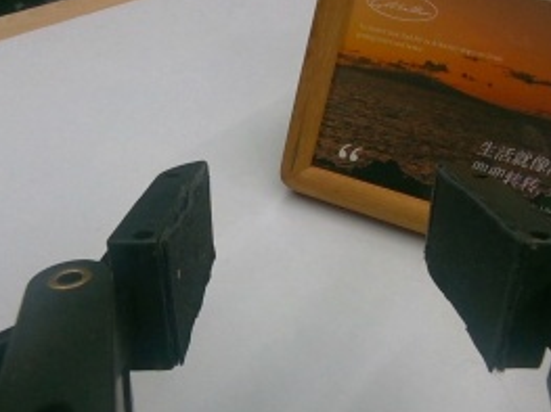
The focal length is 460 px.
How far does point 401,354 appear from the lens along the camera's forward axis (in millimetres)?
170

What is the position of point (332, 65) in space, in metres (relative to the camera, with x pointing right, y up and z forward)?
(0.026, 0.063, 0.204)

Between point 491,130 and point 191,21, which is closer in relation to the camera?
point 491,130

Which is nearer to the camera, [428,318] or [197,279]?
[197,279]

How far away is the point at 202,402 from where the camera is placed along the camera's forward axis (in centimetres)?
15.6

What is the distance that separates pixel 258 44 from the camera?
1.169ft

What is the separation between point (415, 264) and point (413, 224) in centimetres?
1.8

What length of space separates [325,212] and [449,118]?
72mm

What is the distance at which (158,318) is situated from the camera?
83mm

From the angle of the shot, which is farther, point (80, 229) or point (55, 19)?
point (55, 19)

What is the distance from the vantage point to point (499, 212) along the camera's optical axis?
3.29 inches

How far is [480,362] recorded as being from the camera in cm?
16.8

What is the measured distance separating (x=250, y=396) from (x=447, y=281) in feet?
0.30

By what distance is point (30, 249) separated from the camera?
0.20m

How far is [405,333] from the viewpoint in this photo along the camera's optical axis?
0.581ft

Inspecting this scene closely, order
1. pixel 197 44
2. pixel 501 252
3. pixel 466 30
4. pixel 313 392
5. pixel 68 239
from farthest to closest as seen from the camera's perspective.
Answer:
pixel 197 44, pixel 68 239, pixel 466 30, pixel 313 392, pixel 501 252

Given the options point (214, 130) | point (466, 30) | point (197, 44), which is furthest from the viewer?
point (197, 44)

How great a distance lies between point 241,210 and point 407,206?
0.259ft

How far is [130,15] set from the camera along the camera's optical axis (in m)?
0.39

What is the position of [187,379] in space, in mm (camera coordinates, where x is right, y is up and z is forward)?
(-31, -62, 162)

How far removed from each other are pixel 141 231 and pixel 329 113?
0.481ft

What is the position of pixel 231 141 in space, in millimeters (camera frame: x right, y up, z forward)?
(-25, 38, 267)

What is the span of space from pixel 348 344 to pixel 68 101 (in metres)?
0.23
